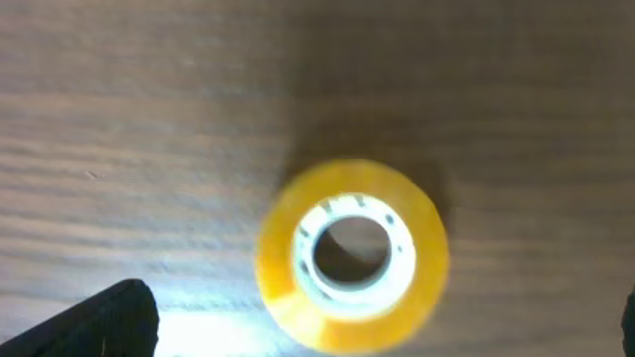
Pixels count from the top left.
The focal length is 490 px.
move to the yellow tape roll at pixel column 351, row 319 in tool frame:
0.4 in left, 1.4 in down, 1.3 in forward
